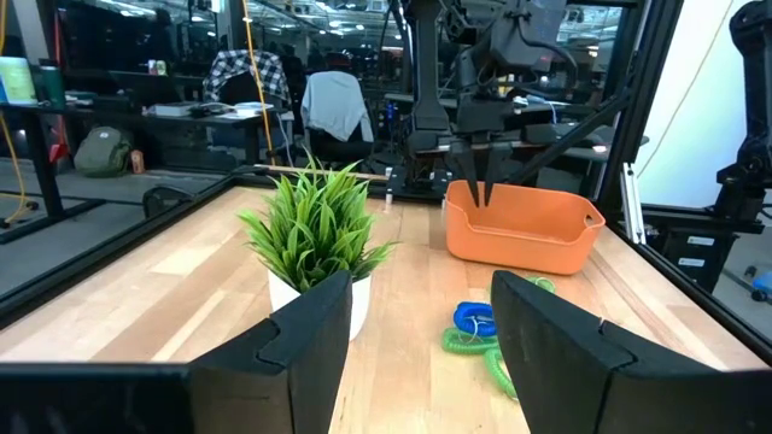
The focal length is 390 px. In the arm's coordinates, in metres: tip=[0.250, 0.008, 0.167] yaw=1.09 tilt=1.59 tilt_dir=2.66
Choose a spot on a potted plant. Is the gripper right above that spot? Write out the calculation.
Potted plant: pixel (309, 235)
Going straight down, the gripper lands: below the picture
Error right in the picture ≈ -0.065 m
Error up in the picture ≈ 0.176 m
Picture right, in the arm's axes = (cos(yaw), sin(yaw)) = (cos(1.09), sin(1.09)) = (0.462, 0.887)
Picture up, in the arm's axes = (-sin(yaw), cos(yaw)) = (-0.887, 0.462)
Move = error right × picture right + error up × picture up = -0.065 × (0.462, 0.887) + 0.176 × (-0.887, 0.462) = (-0.186, 0.024) m
Goal = tip + move = (0.250, 0.008) + (-0.186, 0.024) = (0.064, 0.032) m
Length of the move = √((-0.186)² + 0.024²) = 0.188 m
Lined up (within 0.02 m)? 0.188 ≥ 0.02, so no
